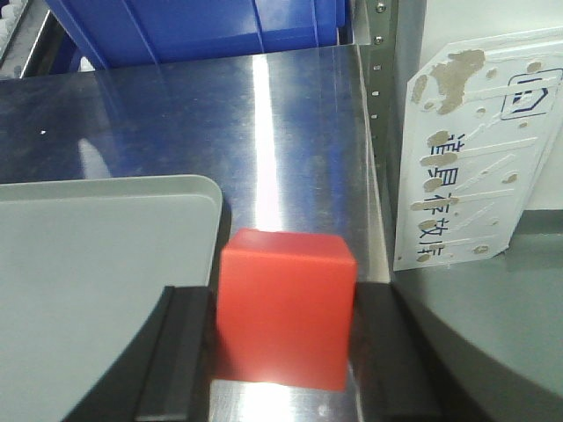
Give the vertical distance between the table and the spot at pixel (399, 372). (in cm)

Around 19.9 centimeters.

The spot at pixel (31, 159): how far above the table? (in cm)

Around 0.0 centimeters.

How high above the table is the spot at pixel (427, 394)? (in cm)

Around 20.0 centimeters.

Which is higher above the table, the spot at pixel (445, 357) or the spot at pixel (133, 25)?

The spot at pixel (445, 357).

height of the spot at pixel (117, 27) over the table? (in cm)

Around 4.8 centimeters.

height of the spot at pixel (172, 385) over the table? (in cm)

Around 20.9 centimeters.

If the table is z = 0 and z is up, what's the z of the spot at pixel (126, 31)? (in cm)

Around 4.0 centimeters.

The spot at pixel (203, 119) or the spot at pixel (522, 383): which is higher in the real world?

The spot at pixel (522, 383).

